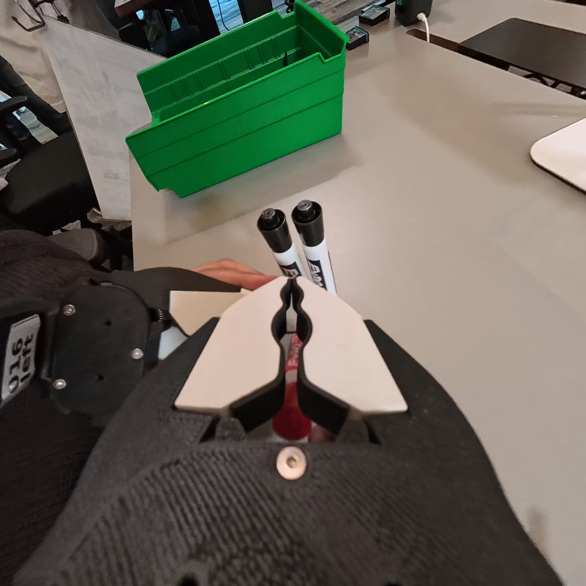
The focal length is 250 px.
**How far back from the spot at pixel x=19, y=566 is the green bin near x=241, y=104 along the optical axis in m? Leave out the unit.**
0.125

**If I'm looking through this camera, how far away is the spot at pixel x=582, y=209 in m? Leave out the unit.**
0.224

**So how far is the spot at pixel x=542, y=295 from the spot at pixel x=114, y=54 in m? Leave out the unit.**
0.775

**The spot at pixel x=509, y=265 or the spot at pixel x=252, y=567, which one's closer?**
spot at pixel x=252, y=567

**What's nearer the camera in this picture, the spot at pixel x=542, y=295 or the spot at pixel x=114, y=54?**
spot at pixel x=542, y=295

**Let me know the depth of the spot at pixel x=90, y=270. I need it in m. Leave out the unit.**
0.239

